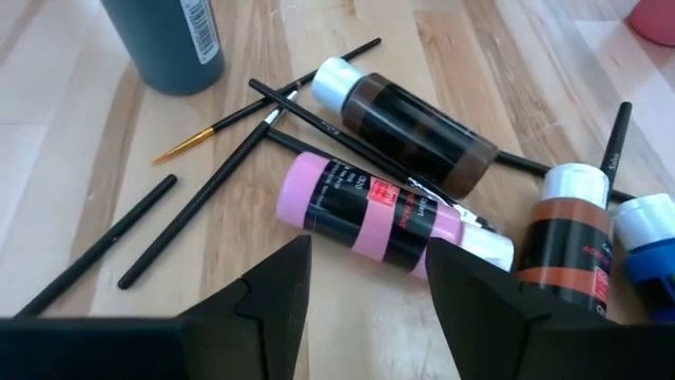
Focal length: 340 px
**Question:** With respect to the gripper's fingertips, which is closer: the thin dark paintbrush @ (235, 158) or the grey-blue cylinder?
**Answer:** the thin dark paintbrush

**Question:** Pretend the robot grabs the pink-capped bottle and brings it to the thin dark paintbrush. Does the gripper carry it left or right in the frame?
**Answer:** left

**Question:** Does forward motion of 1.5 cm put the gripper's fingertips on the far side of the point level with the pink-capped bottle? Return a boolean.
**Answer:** false

